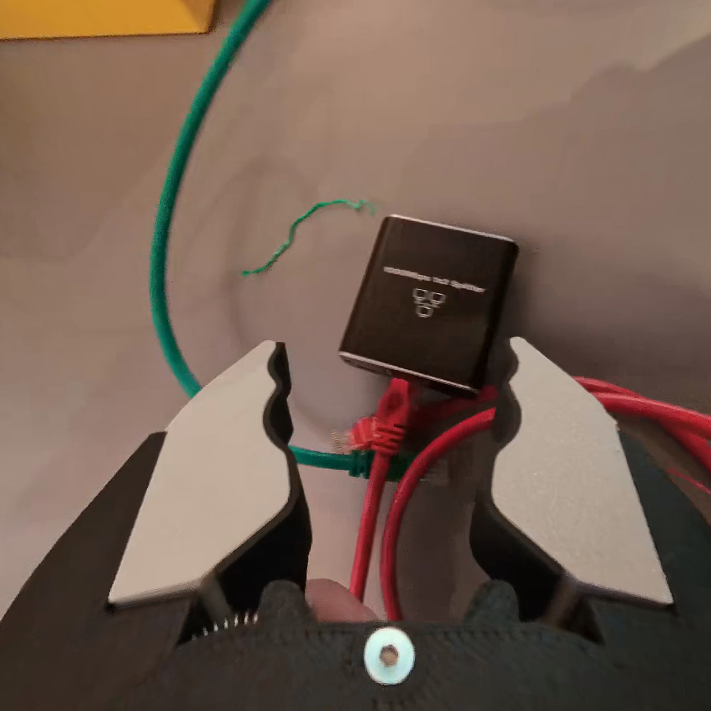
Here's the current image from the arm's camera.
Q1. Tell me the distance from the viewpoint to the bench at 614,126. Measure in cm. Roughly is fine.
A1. 16

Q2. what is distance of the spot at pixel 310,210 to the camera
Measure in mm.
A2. 193

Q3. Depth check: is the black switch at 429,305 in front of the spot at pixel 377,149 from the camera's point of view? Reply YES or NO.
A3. YES.

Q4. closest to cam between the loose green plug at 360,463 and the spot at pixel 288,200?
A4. loose green plug at 360,463

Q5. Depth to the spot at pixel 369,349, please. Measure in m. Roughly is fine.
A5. 0.14

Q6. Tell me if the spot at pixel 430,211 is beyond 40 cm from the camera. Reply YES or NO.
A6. NO.

